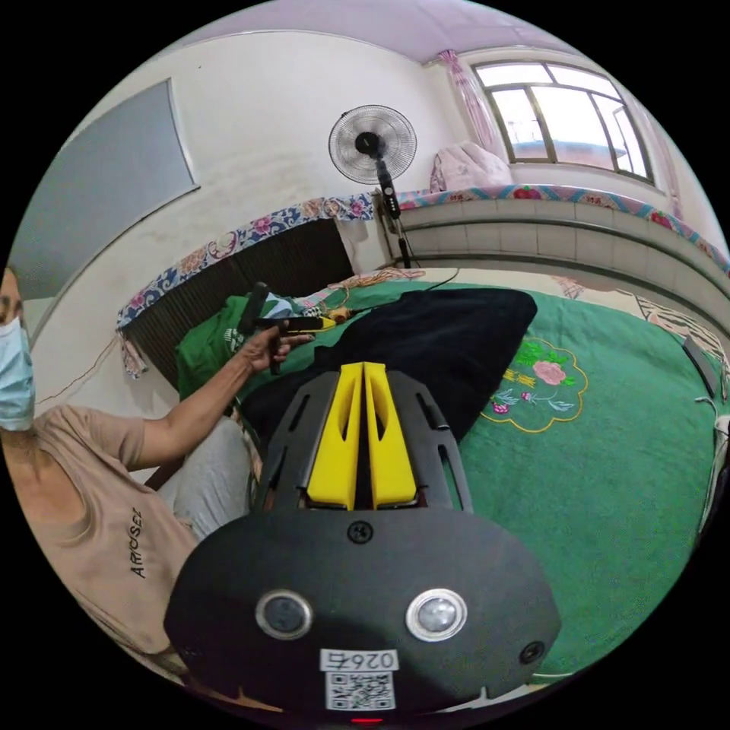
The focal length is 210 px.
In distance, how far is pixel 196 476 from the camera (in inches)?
12.62

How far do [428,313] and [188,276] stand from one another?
119.9cm

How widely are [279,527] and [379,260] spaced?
6.389 ft

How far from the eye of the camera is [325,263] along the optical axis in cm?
130.8

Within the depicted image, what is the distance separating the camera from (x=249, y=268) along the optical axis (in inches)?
40.46

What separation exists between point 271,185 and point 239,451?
1.520 meters

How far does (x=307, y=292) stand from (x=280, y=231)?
1.389 ft

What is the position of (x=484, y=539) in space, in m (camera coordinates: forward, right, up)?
(0.039, 0.030, -0.044)

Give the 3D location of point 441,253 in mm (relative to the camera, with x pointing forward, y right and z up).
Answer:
(1447, 561, 885)

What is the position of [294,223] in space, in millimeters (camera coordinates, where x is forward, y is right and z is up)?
(1079, -448, 885)

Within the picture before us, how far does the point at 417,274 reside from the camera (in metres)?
0.983

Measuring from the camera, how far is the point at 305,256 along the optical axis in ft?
3.972

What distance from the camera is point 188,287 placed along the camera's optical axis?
850 millimetres

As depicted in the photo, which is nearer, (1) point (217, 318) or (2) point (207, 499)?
(2) point (207, 499)

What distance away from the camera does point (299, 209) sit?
106.7 centimetres

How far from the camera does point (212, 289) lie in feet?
3.096

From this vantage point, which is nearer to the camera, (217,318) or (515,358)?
(515,358)

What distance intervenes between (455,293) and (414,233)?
1.322 m

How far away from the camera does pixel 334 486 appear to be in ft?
0.202

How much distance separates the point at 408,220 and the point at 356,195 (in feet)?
1.475

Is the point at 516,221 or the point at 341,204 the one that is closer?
the point at 516,221

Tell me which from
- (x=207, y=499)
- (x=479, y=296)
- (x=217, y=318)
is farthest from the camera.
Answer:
(x=217, y=318)

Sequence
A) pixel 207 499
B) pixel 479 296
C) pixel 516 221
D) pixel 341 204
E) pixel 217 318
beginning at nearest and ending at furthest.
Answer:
pixel 207 499 → pixel 479 296 → pixel 217 318 → pixel 516 221 → pixel 341 204
